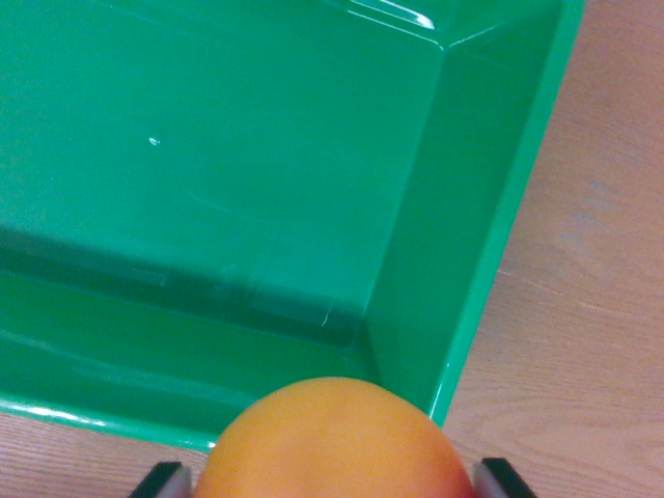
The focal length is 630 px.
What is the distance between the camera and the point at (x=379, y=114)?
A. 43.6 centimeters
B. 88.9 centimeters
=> A.
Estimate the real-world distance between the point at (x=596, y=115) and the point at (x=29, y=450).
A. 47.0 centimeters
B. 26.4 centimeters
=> A.
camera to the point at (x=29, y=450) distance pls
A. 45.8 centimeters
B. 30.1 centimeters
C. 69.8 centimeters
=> A.
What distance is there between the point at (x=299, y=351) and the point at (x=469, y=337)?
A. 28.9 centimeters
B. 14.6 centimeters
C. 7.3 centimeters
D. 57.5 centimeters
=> B.
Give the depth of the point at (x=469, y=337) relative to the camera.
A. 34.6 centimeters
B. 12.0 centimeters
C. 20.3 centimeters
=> A.
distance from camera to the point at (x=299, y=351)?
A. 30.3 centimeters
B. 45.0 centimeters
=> B.
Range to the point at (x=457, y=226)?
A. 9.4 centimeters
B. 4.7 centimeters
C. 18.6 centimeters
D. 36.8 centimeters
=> D.
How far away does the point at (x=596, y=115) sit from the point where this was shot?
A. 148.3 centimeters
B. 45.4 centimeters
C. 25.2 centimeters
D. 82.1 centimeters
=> B.
